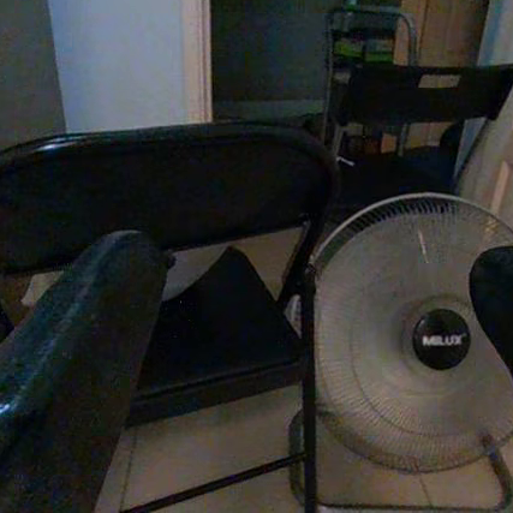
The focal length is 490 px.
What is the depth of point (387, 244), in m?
0.749
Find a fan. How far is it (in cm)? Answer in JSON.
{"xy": [418, 395], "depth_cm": 74.0}
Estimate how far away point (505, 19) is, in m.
1.058
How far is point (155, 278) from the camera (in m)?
0.099
